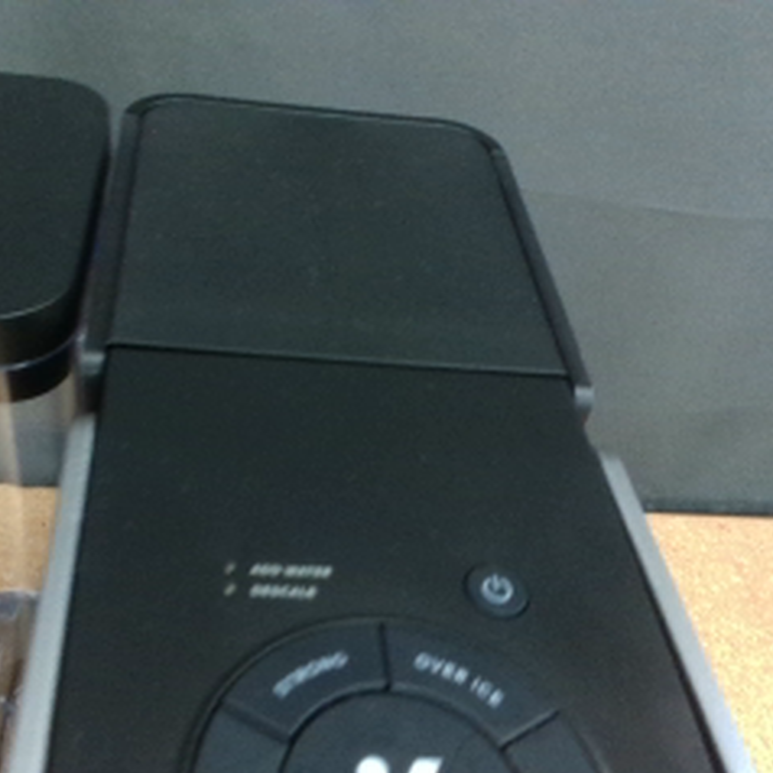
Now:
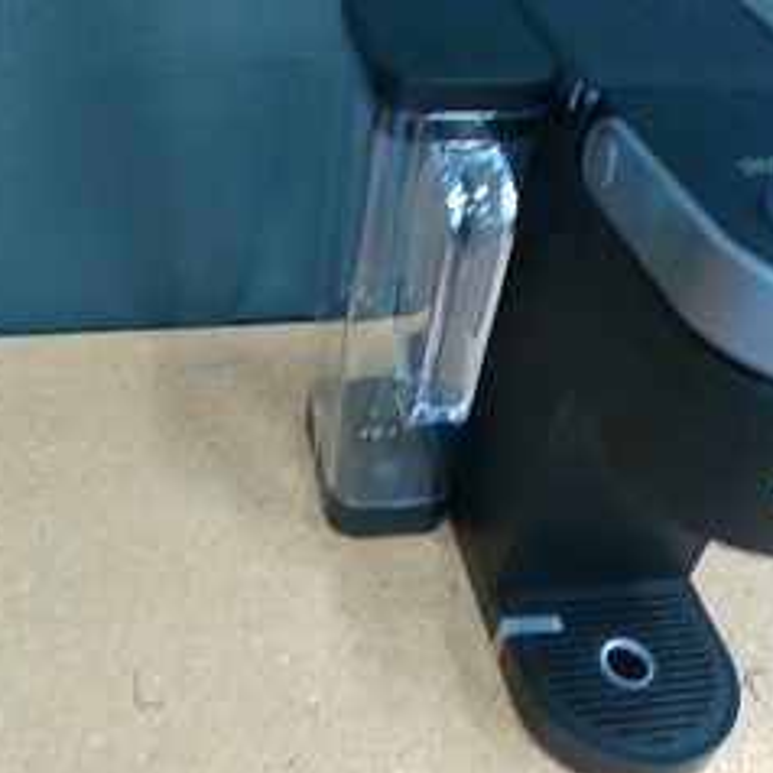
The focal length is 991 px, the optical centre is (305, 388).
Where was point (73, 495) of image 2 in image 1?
out of view
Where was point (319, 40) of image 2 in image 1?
hidden
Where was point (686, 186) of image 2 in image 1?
[80, 641]
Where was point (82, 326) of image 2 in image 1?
out of view
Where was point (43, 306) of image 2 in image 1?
out of view
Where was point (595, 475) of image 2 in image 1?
out of view
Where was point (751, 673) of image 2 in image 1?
out of view
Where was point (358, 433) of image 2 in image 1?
out of view
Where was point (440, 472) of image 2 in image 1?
out of view
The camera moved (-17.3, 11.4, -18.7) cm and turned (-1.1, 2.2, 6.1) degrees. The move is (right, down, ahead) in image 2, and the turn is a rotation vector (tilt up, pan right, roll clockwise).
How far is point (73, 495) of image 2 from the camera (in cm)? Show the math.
Match in image 1: out of view, so can't triangulate
Depth by eye ≈ 62.0 cm
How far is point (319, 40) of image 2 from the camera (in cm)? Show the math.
Match in image 1: hidden, so can't triangulate
Depth by eye ≈ 63.4 cm
